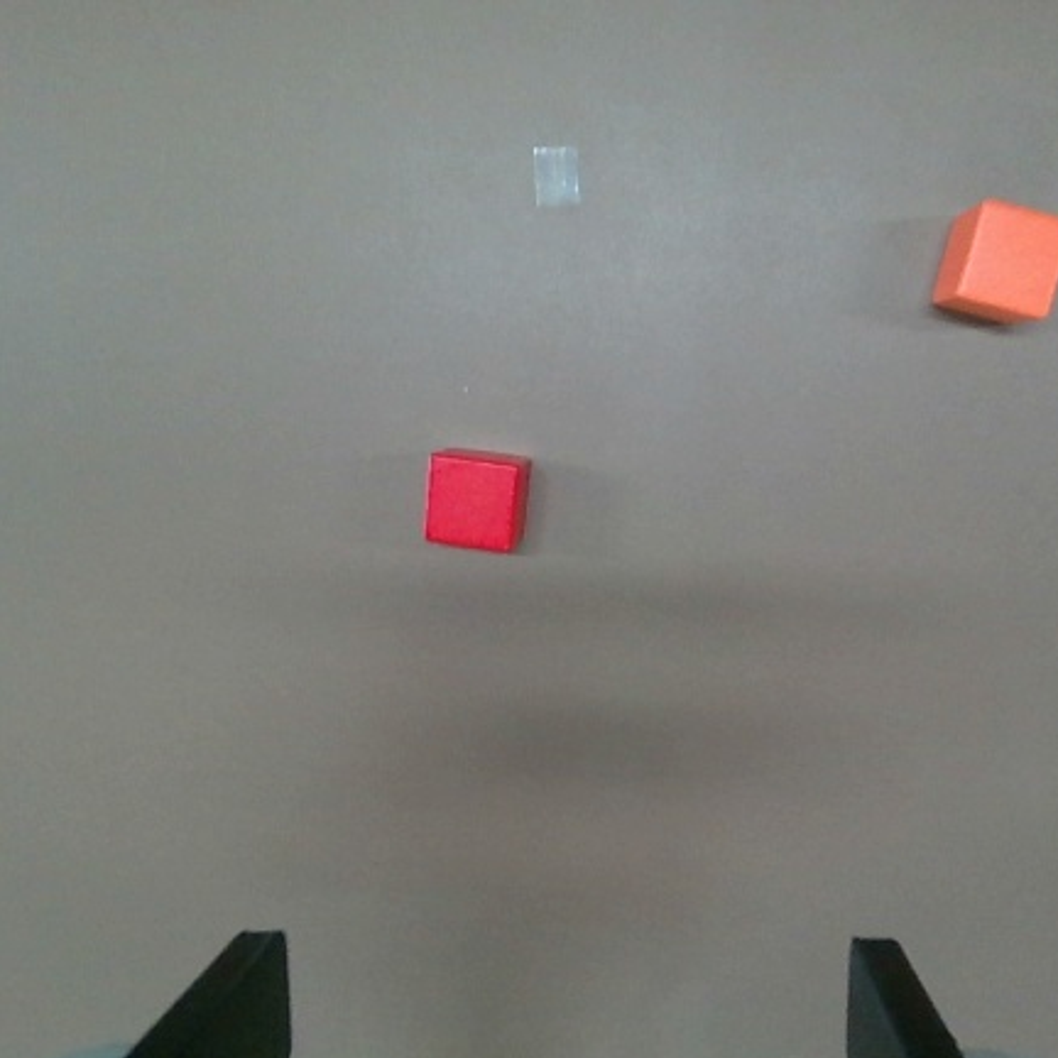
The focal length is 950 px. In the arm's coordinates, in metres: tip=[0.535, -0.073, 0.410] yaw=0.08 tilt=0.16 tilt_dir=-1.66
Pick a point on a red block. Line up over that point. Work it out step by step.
Red block: at (473, 513)
Spot straight below the gripper: (633, 531)
Offset right in the image ≈ -0.086 m
Offset up in the image ≈ 0.021 m
Image right, in the arm's axes = (cos(yaw), sin(yaw)) = (cos(0.08), sin(0.08)) = (0.997, 0.080)
Image up, in the arm's axes = (-sin(yaw), cos(yaw)) = (-0.080, 0.997)
Move = offset right × image right + offset up × image up = -0.086 × (0.997, 0.080) + 0.021 × (-0.080, 0.997) = (-0.087, 0.014) m
Target = tip + move = (0.535, -0.073) + (-0.087, 0.014) = (0.448, -0.059) m
Length of the move = √((-0.087)² + 0.014²) = 0.088 m
Already lined up (within 0.02 m)? 0.088 ≥ 0.02, so no
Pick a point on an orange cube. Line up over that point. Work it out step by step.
Orange cube: at (1002, 263)
Spot straight below the gripper: (633, 531)
Offset right in the image ≈ 0.194 m
Offset up in the image ≈ 0.146 m
Image right, in the arm's axes = (cos(yaw), sin(yaw)) = (cos(0.08), sin(0.08)) = (0.997, 0.080)
Image up, in the arm's axes = (-sin(yaw), cos(yaw)) = (-0.080, 0.997)
Move = offset right × image right + offset up × image up = 0.194 × (0.997, 0.080) + 0.146 × (-0.080, 0.997) = (0.182, 0.161) m
Target = tip + move = (0.535, -0.073) + (0.182, 0.161) = (0.717, 0.088) m
Length of the move = √(0.182² + 0.161²) = 0.243 m
Already lined up (within 0.02 m)? 0.243 ≥ 0.02, so no
